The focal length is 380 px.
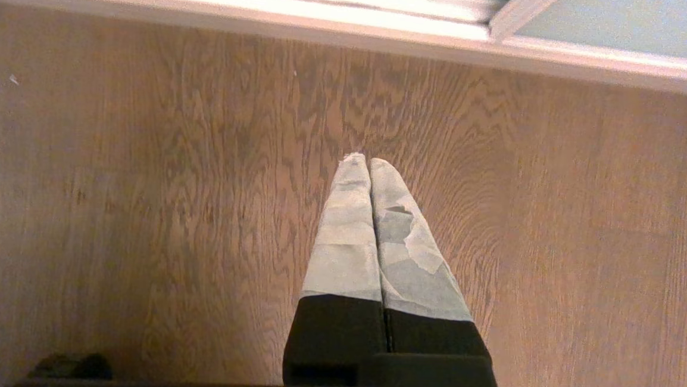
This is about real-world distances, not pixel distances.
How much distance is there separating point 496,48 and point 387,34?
14.5cm

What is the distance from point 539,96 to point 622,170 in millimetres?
171

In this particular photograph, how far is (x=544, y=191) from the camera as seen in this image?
0.587 metres

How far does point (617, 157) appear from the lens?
0.592 metres

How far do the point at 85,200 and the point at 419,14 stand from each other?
0.535m

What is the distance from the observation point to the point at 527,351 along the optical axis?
0.599 metres

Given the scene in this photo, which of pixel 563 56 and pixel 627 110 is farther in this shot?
pixel 627 110

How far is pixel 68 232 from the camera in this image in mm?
547

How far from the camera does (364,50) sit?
559mm

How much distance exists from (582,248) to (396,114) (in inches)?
13.83

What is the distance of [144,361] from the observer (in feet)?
1.847

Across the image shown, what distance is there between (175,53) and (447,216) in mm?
465

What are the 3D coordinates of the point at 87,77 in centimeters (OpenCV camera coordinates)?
(-37.1, -16.8, 53.8)

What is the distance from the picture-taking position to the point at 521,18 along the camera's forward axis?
1.400 ft

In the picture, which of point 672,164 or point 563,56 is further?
point 672,164

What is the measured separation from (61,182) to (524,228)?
689 mm

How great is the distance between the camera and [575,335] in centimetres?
60.3

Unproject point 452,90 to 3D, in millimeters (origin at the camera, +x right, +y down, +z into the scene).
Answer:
(160, -152, 569)

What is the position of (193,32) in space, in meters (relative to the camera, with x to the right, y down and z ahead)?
(-0.217, -0.233, 0.544)

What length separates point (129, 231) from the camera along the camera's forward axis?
55.2 centimetres
